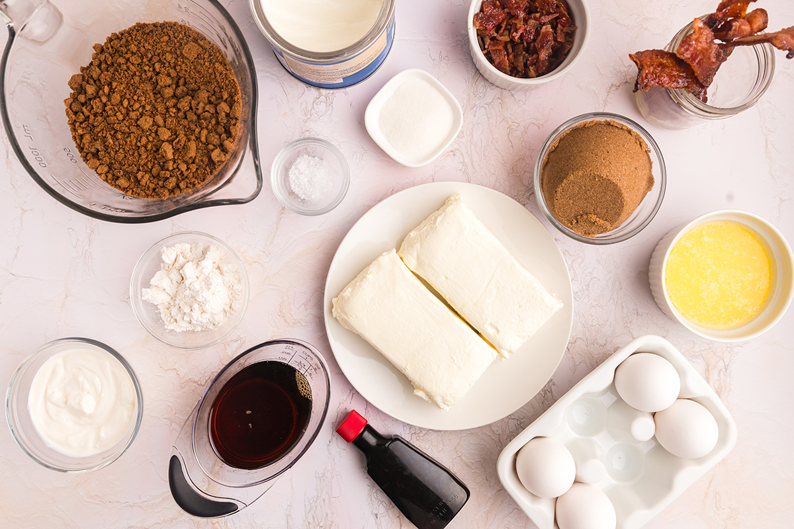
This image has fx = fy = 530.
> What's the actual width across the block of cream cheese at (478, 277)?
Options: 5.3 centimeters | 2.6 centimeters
5.3 centimeters
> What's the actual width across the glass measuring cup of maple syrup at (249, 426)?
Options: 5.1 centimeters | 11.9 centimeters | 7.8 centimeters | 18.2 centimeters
7.8 centimeters
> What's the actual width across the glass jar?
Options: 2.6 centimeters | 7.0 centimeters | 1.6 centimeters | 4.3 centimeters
7.0 centimeters
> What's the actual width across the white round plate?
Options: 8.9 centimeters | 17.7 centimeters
17.7 centimeters
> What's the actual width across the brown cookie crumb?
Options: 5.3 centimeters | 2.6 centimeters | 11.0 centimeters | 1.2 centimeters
11.0 centimeters
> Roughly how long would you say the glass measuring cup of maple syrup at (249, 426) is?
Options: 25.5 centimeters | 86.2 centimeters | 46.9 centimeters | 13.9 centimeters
13.9 centimeters
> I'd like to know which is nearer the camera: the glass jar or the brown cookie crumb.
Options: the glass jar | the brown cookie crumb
the brown cookie crumb
